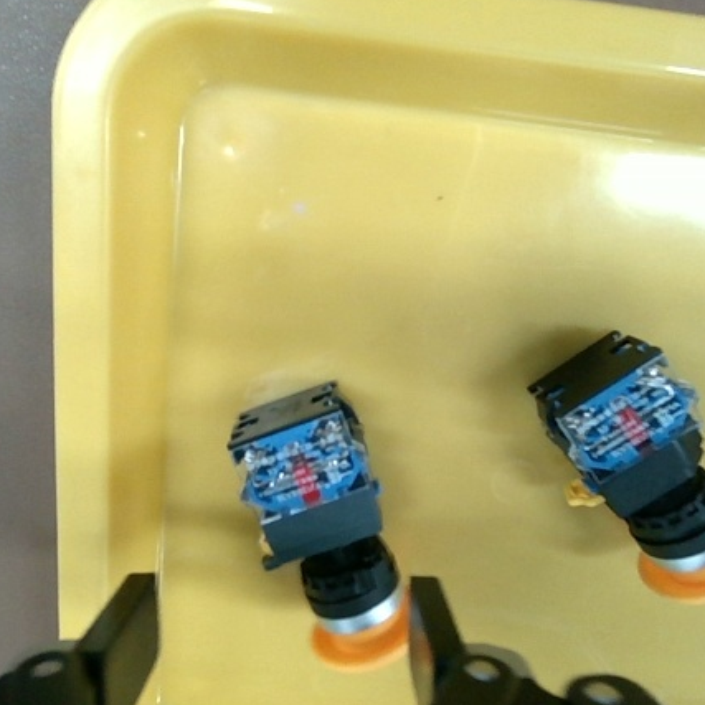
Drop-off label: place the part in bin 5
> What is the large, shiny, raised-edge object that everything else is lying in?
It is a yellow tray with a rounded corner.
> To get the tool pointing straight at the yellow tray at (458, 192), which way do I go and by how much (centimeters)? Format: JSON Positive means right and up.
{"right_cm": 4.8, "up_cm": 10.9}
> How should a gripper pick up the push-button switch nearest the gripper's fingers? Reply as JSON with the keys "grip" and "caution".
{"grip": "close the fingers gently around the sides of the body", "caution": "avoid pressing the button cap or squeezing the exposed terminals"}
> Compute the distance along the gripper's forward axis from the finger tips to the yellow tray at (458, 192). Use centimeters. Format: JSON
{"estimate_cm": 3.2}
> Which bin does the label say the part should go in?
Bin 5
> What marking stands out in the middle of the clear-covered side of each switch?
There is a red patch in the middle of the blue part.
